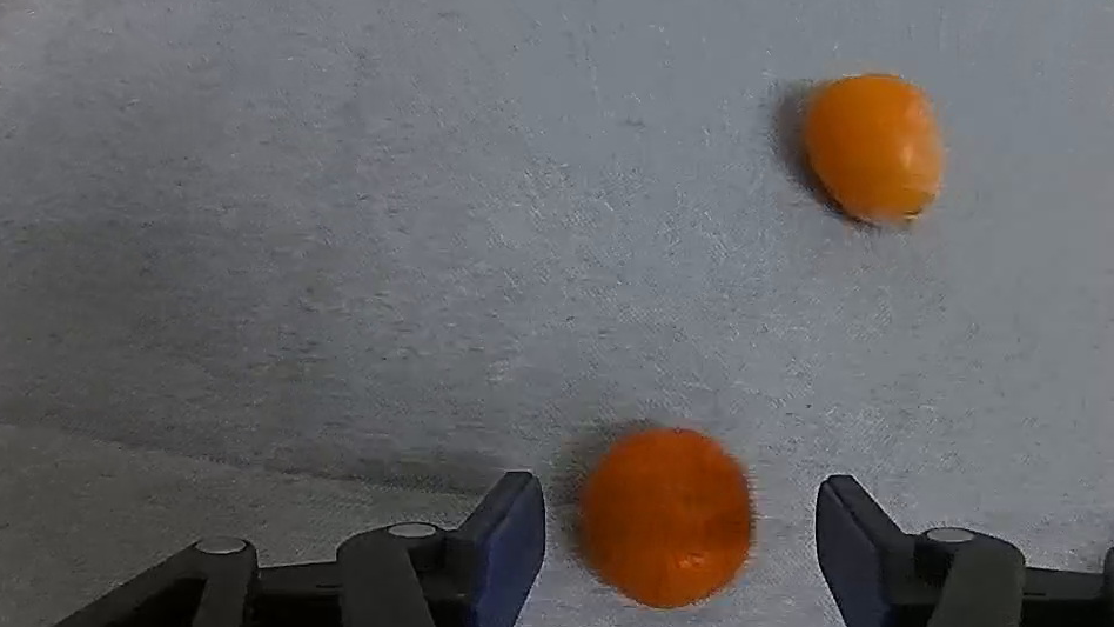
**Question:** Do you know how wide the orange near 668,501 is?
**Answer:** Close to 3.5cm.

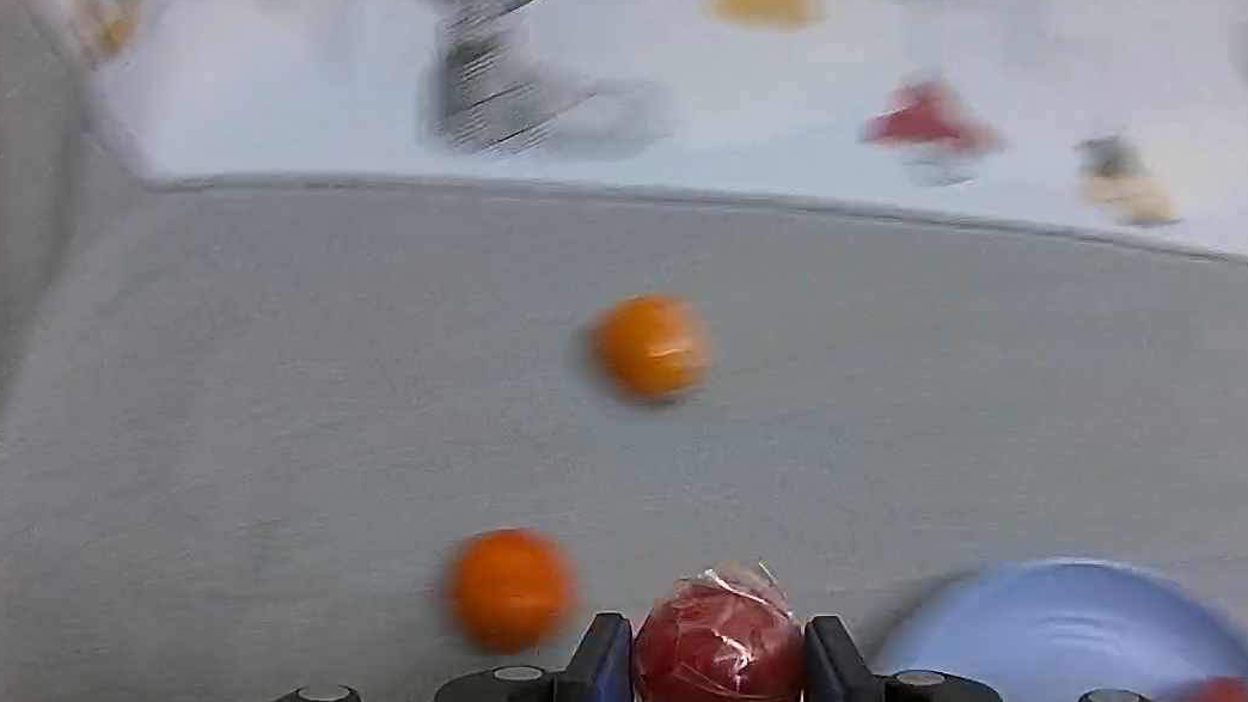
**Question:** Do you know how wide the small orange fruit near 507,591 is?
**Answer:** Close to 3.7cm.

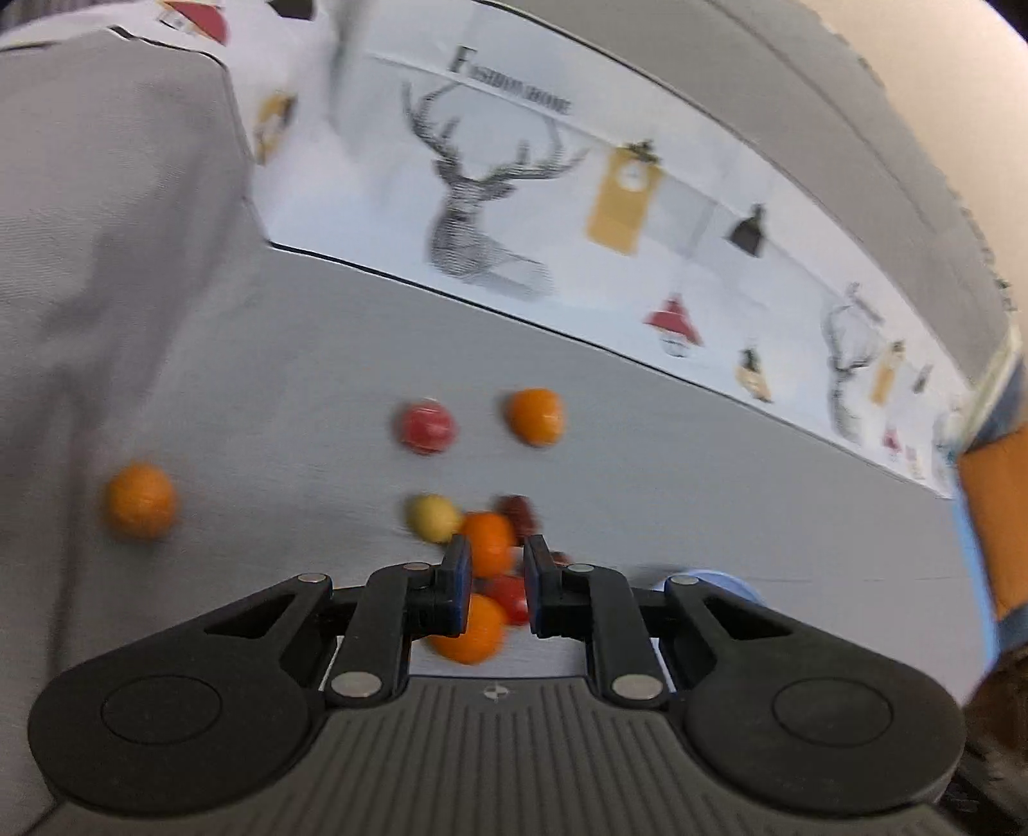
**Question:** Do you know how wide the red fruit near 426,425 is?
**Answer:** Close to 3.4cm.

